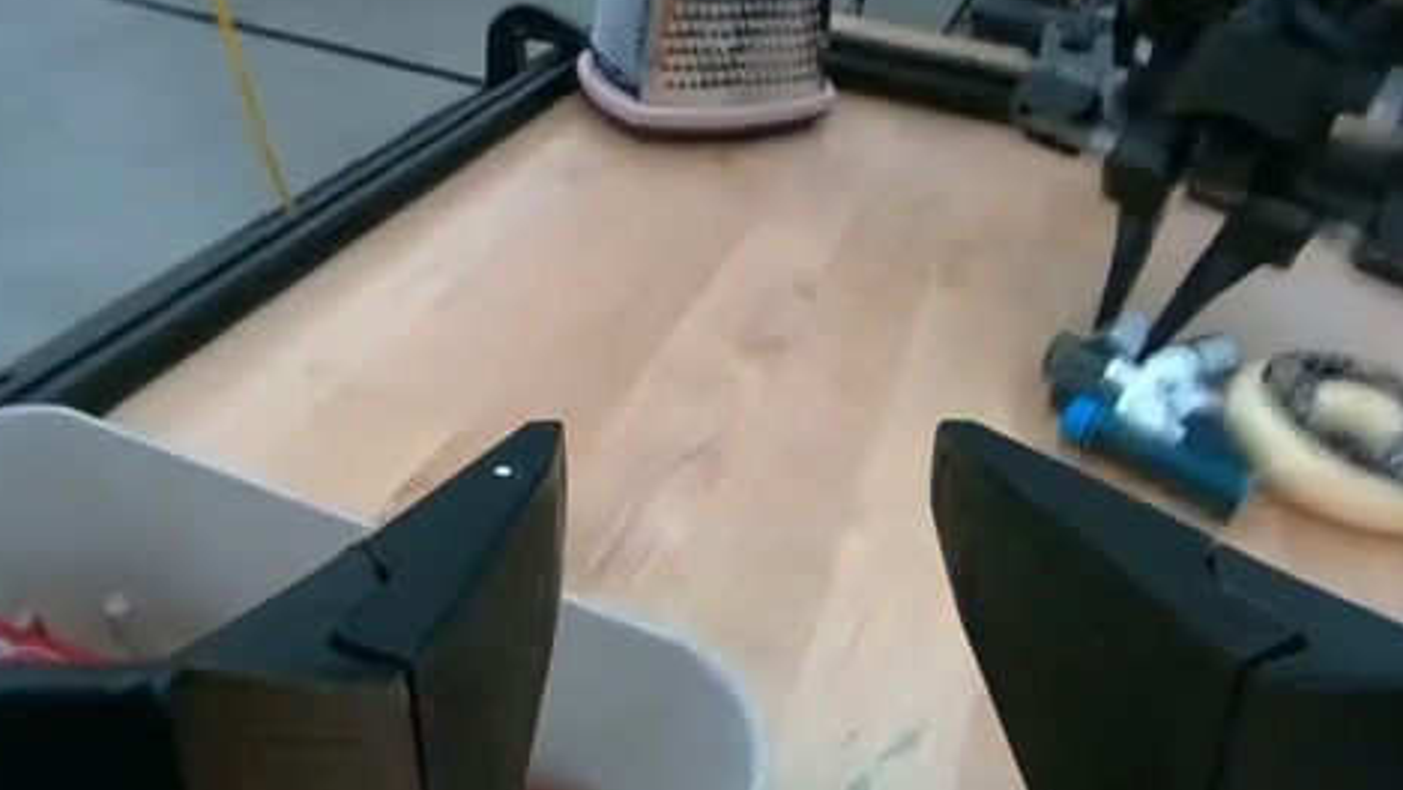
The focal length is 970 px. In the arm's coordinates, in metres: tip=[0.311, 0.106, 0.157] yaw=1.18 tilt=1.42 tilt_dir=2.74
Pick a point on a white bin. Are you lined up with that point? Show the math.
White bin: pixel (142, 483)
Going straight down, the gripper lands: below the picture
Gap right in the picture ≈ -0.123 m
Gap up in the picture ≈ 0.086 m
Picture right, in the arm's axes = (cos(yaw), sin(yaw)) = (cos(1.18), sin(1.18)) = (0.381, 0.925)
Picture up, in the arm's axes = (-sin(yaw), cos(yaw)) = (-0.925, 0.381)
Move = gap right × picture right + gap up × picture up = -0.123 × (0.381, 0.925) + 0.086 × (-0.925, 0.381) = (-0.126, -0.081) m
New position = tip + move = (0.311, 0.106) + (-0.126, -0.081) = (0.185, 0.025) m
Length of the move = √((-0.126)² + (-0.081)²) = 0.150 m
Lined up (within 0.02 m)? 0.150 ≥ 0.02, so no
